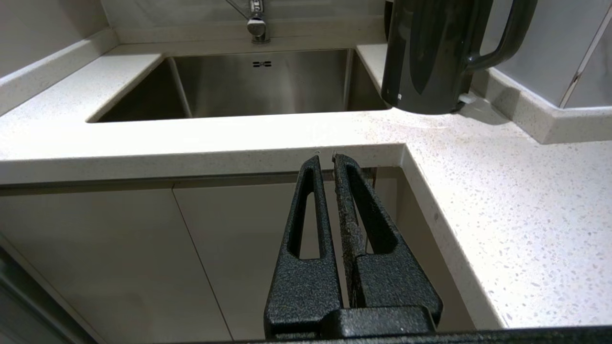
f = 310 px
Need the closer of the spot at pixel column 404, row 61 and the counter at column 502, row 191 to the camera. the counter at column 502, row 191
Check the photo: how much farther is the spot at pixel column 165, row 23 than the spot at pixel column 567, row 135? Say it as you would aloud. forty-three centimetres
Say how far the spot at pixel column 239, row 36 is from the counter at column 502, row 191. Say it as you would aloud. seventy-six centimetres
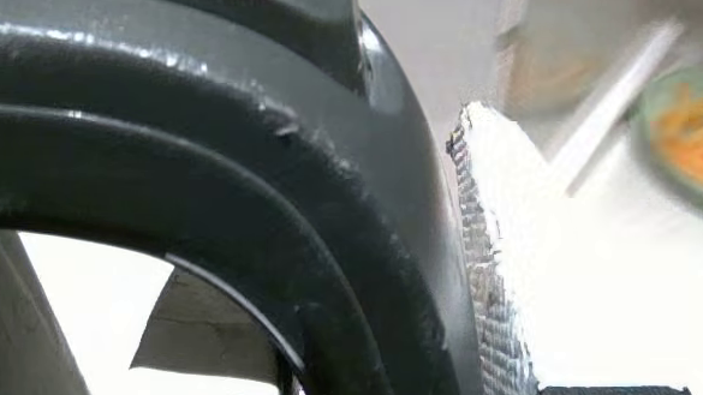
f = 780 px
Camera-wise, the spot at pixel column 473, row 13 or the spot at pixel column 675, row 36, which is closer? the spot at pixel column 473, row 13
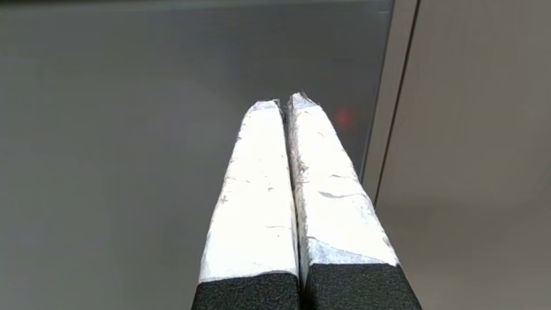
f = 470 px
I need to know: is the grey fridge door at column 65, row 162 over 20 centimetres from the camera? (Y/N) Y
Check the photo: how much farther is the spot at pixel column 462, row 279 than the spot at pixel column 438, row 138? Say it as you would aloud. nineteen centimetres
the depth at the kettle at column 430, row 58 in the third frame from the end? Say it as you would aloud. forty-two centimetres
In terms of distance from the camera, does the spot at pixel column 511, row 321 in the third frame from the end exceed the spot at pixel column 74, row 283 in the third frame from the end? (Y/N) N
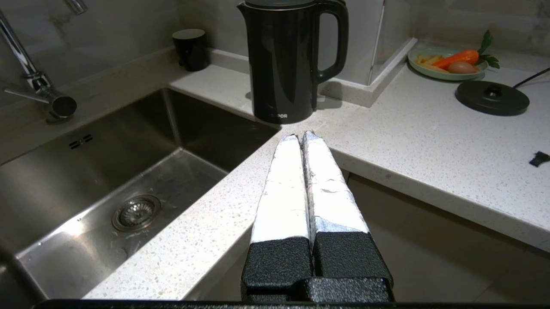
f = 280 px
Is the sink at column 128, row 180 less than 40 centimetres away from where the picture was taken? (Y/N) N
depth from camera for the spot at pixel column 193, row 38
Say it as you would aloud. seventy-four centimetres
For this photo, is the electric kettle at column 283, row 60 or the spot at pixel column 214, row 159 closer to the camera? the electric kettle at column 283, row 60
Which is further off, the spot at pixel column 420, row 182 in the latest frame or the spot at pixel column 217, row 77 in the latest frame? the spot at pixel column 217, row 77 in the latest frame
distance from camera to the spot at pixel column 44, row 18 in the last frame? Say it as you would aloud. fifty-seven centimetres
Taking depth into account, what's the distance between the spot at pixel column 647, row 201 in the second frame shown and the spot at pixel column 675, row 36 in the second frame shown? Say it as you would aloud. eighteen centimetres
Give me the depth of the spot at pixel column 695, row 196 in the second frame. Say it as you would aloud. sixty centimetres
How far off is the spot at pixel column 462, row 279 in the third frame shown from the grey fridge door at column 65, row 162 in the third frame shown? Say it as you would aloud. fifty-four centimetres
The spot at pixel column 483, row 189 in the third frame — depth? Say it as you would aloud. fifty-three centimetres
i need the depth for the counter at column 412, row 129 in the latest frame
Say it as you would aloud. fifty-seven centimetres
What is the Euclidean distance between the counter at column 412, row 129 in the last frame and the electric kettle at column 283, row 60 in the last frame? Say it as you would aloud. thirty centimetres
